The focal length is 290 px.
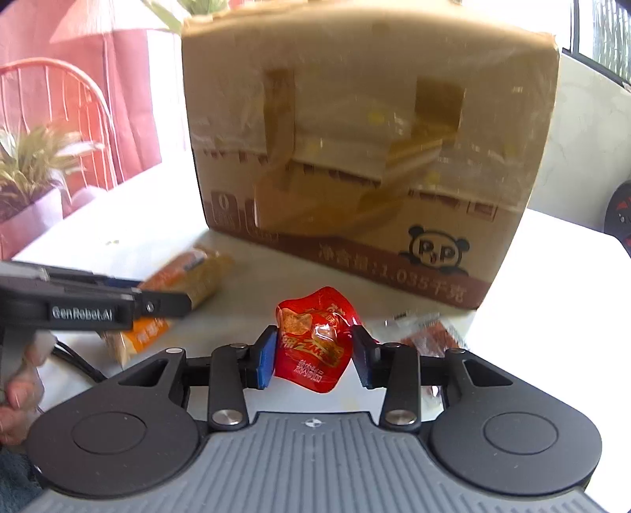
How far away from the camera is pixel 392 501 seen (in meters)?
0.034

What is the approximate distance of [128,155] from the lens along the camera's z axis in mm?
489

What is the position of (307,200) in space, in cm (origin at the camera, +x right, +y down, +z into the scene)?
(-0.5, -4.3, 20.8)

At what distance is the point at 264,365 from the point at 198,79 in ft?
0.772

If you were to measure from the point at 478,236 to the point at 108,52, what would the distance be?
0.634m

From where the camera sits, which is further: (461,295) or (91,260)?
(91,260)

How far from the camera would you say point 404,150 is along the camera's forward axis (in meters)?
0.168

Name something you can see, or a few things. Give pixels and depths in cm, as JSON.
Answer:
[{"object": "small packet", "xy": [426, 334], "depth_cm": 20.3}, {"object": "red pouch", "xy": [314, 339], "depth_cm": 12.9}]

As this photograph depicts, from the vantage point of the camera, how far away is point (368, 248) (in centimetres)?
23.0

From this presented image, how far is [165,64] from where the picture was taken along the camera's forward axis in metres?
0.471

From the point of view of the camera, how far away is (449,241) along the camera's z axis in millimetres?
194

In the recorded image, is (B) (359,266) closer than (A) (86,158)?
Yes

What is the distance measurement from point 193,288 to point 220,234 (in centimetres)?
11.8

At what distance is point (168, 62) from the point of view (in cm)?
47.7

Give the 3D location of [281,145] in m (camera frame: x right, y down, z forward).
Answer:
(-0.024, -0.086, 0.207)

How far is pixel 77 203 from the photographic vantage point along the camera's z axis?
405 mm

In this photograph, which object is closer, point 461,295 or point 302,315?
point 302,315

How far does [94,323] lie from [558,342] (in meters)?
0.332
